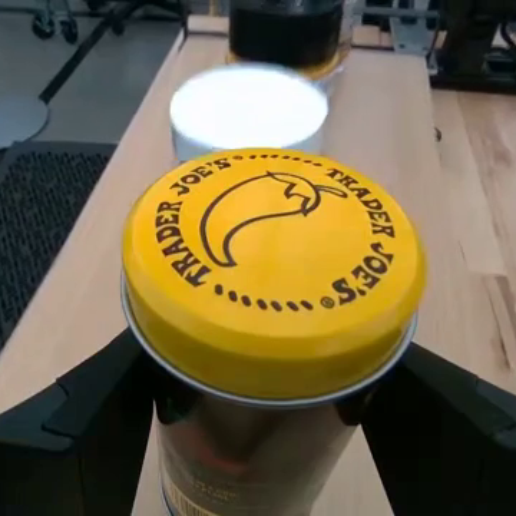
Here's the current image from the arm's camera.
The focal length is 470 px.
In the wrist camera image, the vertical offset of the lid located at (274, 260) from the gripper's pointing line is 33 millimeters up.
